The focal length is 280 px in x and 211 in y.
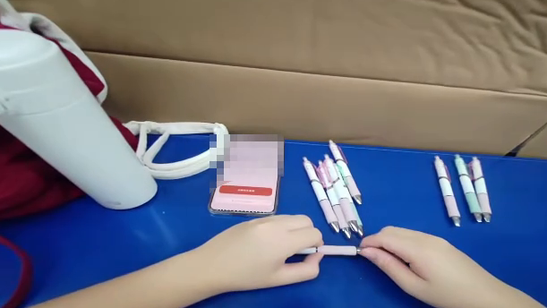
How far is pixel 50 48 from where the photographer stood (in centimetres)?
20.9

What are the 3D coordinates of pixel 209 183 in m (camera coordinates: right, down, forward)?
(-0.083, 0.052, 0.370)

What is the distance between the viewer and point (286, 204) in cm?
32.9

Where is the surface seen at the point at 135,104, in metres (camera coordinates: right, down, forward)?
(-0.187, -0.087, 0.414)

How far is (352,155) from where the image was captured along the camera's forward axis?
405 mm

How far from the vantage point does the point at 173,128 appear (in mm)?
430

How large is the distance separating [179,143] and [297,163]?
0.589 feet

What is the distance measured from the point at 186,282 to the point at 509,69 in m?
0.45

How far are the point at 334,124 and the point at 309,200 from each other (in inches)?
6.53

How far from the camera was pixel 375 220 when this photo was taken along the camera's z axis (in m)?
0.31

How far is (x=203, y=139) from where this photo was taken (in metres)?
0.44

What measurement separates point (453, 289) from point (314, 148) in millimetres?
275

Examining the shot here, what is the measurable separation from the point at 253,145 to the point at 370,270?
0.889ft

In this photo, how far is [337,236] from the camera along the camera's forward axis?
291 mm

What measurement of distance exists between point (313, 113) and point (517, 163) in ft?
1.10

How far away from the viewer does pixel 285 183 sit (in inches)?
14.16

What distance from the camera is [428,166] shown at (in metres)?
0.39

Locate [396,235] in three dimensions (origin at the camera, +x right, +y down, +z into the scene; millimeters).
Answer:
(113, 100, 242)
